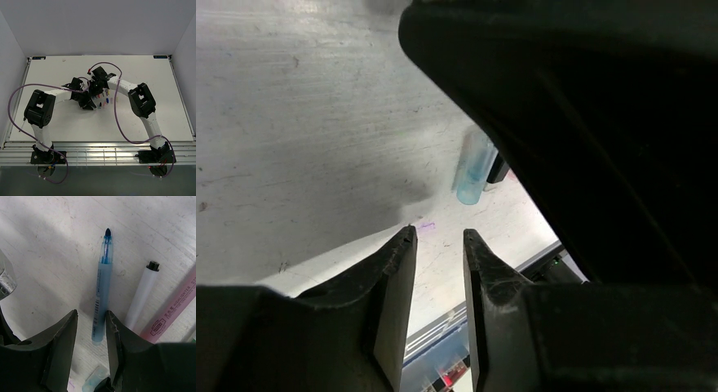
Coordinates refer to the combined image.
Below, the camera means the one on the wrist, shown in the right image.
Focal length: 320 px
Q: In which lateral direction, left or right, does the pale blue pen cap at (472, 173) sit relative to the gripper?
A: right
